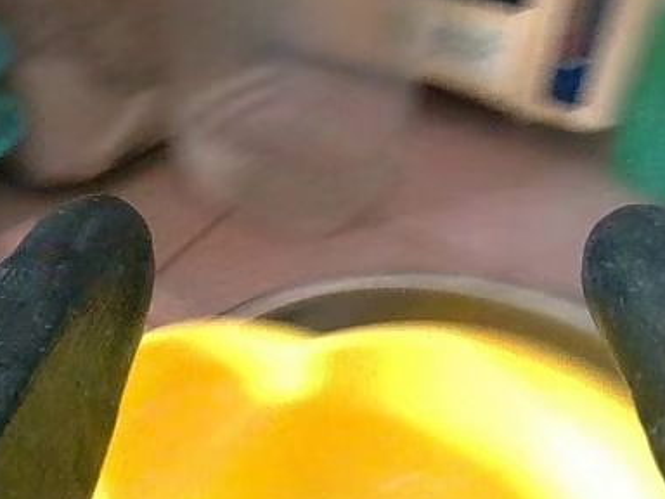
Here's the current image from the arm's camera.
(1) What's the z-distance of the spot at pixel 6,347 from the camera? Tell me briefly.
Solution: Looks like 6.5 cm.
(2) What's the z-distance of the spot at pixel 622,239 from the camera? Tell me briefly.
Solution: Looks like 9.0 cm.
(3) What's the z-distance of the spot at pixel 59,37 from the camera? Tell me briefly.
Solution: Looks like 22.6 cm.
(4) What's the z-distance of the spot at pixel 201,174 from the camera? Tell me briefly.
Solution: Looks like 27.4 cm.
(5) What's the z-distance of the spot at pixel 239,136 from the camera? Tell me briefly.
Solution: Looks like 25.4 cm.
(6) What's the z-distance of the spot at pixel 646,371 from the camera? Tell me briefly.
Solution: Looks like 8.3 cm.
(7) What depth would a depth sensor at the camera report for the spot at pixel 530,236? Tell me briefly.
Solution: Looks like 28.0 cm.
